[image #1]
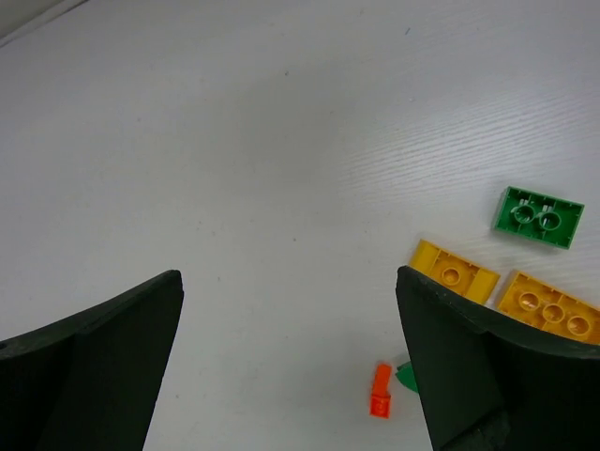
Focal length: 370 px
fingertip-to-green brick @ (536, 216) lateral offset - 6.7 inches right
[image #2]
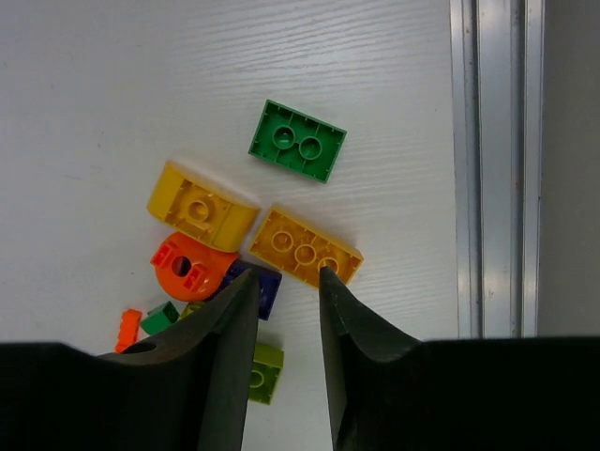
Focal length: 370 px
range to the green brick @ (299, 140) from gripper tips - 3.6 inches
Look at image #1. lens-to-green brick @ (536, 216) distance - 10.1 inches
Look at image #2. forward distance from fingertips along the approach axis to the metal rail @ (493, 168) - 4.2 inches
